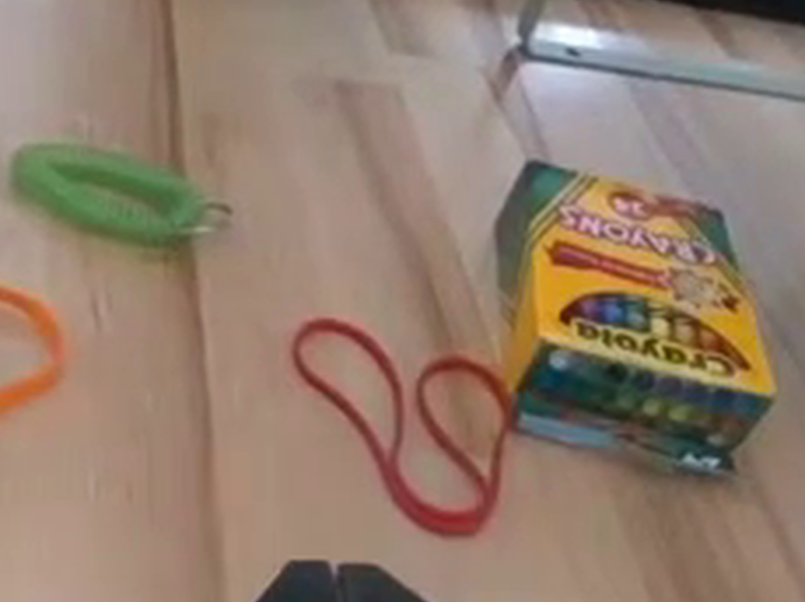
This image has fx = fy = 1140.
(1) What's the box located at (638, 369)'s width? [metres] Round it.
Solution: 0.08 meters
